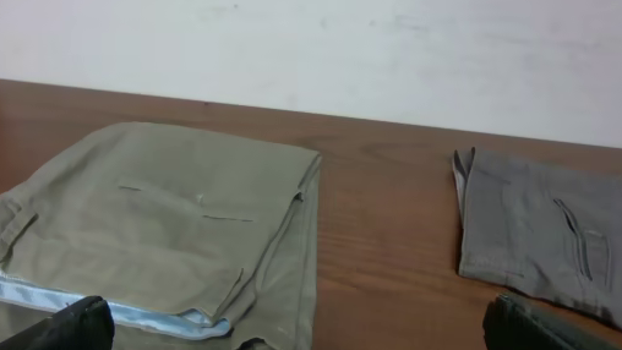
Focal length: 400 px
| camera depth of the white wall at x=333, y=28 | 21.2 inches. |
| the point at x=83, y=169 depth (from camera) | 13.8 inches. |
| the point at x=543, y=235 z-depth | 15.1 inches. |
